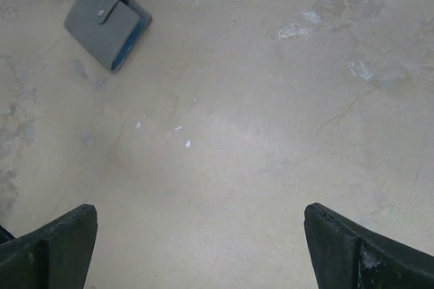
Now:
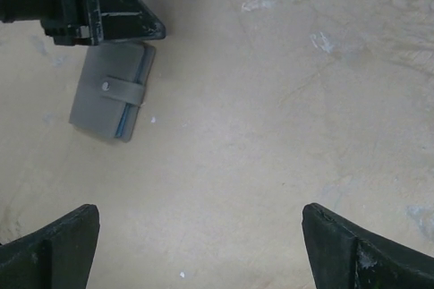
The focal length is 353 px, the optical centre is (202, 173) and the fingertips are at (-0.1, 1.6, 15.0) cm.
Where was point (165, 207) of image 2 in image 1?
[197, 231]
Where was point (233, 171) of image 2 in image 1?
[266, 198]
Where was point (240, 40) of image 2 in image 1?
[276, 67]
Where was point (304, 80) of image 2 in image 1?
[342, 109]
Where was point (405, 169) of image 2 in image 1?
out of view
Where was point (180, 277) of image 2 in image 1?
out of view
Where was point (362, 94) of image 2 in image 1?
[403, 124]
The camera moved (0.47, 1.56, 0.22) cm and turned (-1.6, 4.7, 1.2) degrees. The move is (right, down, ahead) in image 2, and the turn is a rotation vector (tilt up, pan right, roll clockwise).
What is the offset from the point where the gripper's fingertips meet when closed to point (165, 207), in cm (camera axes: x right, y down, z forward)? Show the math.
In image 1: (197, 231)
Lens distortion: small
Without the rotation = (197, 231) rotated by (1.6, -4.7, -1.2) degrees = (169, 222)
Parallax in y = 222 - 207 = 15 px
Pixels from centre = 222 - 173 = 49 px
Depth = (focal length × move down - pixels from centre × move ahead) / parallax = (353 × 1.56 - 49 × 0.22) / 15 = (550.68 - 10.78) / 15 = 539.9 / 15 = 36.0 cm
Right of the camera ≈ -3.9 cm
Down from the camera ≈ 3.6 cm
Offset = (right, down, depth) - fingertips = (-3.9, 3.6, 36.0) - (-0.1, 1.6, 15.0) = (-3.8, 2.0, 21.0) cm
Between the fingers? no
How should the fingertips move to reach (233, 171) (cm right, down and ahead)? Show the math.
In image 1: (266, 198)
Lens distortion: small
Without the rotation = (266, 198) rotated by (1.6, -4.7, -1.2) degrees = (237, 187)
Parallax in y = 187 - 171 = 16 px
Pixels from centre = 187 - 173 = 14 px
Depth = (focal length × move down - pixels from centre × move ahead) / parallax = (353 × 1.56 - 14 × 0.22) / 16 = (550.68 - 3.08) / 16 = 547.6 / 16 = 34.2 cm
Right of the camera = (x - centre x) × depth / focal length = (233 - 202) × 34.2 / 353 = 3.0 cm
Down from the camera = (y - centre y) × depth / focal length = (171 - 173) × 34.2 / 353 = -0.2 cm
Offset = (right, down, depth) - fingertips = (3.0, -0.2, 34.2) - (-0.1, 1.6, 15.0) = (3.1, -1.8, 19.2) cm
Between the fingers? no
